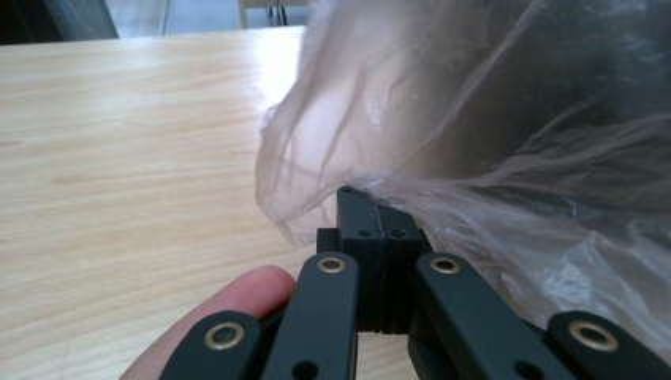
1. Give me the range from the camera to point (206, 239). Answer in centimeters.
20.1 centimeters.
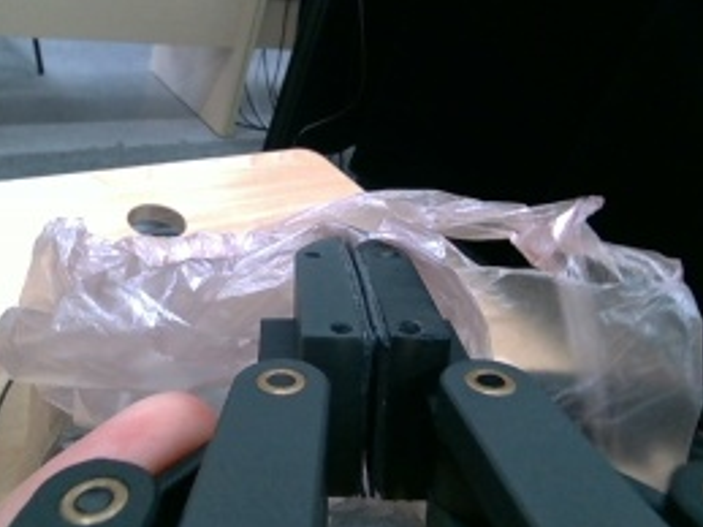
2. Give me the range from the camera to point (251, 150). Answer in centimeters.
206.3 centimeters.
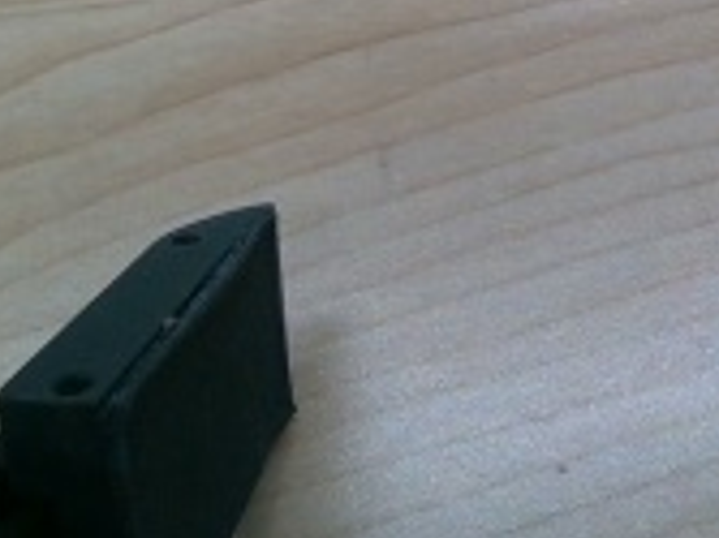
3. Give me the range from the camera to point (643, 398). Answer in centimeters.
10.1 centimeters.
